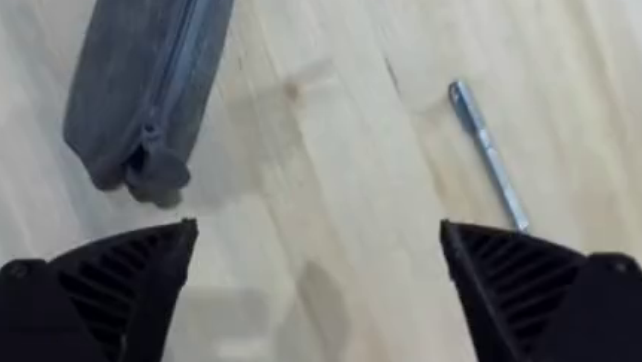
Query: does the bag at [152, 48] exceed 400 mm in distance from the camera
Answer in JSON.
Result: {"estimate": false}
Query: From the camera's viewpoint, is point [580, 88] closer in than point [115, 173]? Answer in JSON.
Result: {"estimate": false}
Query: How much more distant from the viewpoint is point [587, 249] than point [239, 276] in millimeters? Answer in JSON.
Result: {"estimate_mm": 120}
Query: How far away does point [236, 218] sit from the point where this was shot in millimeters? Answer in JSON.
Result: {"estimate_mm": 374}
